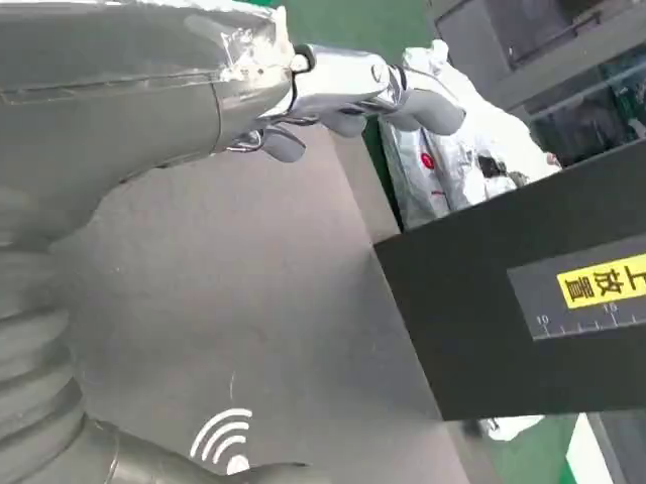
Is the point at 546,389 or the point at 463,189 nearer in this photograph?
the point at 546,389

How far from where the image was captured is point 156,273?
20.2 centimetres

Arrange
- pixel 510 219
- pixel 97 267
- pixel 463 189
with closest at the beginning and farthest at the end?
pixel 97 267 < pixel 510 219 < pixel 463 189

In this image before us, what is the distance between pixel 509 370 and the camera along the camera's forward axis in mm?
270

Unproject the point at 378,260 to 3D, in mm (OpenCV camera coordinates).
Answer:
(42, 14, 325)

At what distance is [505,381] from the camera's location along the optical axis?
0.899ft

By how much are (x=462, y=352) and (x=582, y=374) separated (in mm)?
75

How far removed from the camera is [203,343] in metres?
0.207

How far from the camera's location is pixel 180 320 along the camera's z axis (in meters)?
0.203

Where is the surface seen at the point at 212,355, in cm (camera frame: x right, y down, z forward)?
(-5.2, 5.4, 20.9)

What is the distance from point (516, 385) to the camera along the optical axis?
27.0cm

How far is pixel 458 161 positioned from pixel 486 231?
125 mm

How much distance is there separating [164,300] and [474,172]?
0.278 metres

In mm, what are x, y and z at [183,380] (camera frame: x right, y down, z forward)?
(-61, 61, 195)

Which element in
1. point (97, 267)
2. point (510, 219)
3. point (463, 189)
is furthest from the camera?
point (463, 189)

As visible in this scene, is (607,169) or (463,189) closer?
(607,169)

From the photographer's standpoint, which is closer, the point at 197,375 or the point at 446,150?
the point at 197,375

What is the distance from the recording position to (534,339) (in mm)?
256

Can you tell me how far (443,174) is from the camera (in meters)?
0.377

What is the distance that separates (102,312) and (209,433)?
70 mm

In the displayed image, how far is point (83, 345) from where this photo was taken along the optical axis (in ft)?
0.564

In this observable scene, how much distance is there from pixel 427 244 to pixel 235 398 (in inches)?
6.28

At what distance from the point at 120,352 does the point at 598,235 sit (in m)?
0.240
